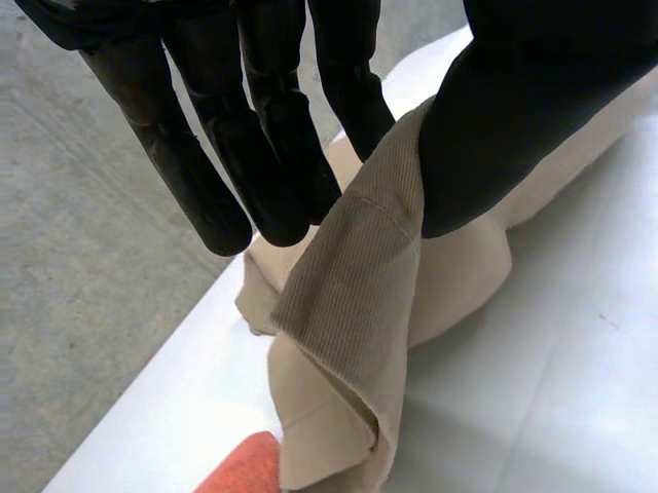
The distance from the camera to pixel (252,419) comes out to 35.4cm.
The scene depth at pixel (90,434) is 55.2cm.
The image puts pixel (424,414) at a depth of 25.2cm.
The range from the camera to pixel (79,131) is 54.8cm.
